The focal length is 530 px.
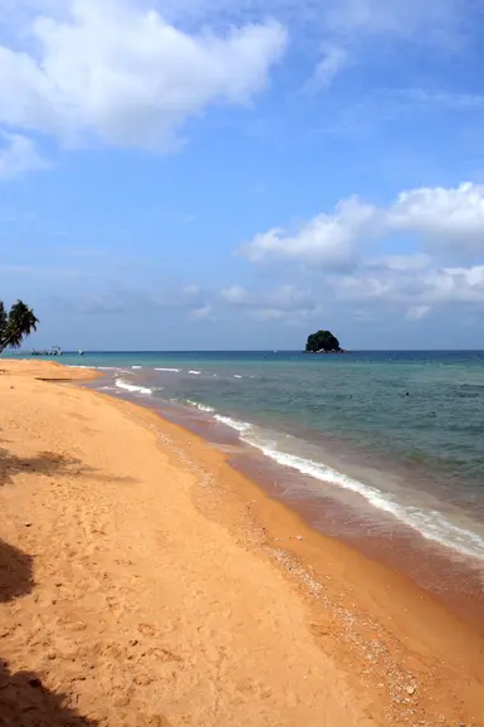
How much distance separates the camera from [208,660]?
577cm

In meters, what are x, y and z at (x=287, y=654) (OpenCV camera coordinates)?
(0.52, 3.37, 6.14)

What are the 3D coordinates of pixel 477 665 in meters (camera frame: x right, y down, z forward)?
(2.92, 3.75, 6.57)

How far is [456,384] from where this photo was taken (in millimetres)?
51558

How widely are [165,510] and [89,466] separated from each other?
3.39 metres

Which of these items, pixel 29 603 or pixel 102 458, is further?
pixel 102 458

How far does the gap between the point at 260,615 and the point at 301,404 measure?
26.8 metres

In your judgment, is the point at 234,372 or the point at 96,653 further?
the point at 234,372

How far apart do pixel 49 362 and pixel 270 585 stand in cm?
6164

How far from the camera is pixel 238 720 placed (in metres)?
4.94

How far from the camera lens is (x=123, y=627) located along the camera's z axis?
6.15 metres

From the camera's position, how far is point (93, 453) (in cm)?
1496

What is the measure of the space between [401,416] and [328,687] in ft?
76.3

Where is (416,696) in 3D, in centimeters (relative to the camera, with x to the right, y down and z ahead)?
(188, 359, 572)

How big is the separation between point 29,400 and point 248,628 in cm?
1819

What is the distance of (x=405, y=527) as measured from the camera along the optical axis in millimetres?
11278

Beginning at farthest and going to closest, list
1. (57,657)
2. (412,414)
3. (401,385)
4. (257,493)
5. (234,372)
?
(234,372) → (401,385) → (412,414) → (257,493) → (57,657)

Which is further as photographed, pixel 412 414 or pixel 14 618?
pixel 412 414

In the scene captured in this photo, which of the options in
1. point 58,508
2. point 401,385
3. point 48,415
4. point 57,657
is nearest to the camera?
point 57,657

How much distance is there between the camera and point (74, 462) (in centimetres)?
1331

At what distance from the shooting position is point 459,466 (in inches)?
665

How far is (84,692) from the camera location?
4940 millimetres

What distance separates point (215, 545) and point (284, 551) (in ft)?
4.27
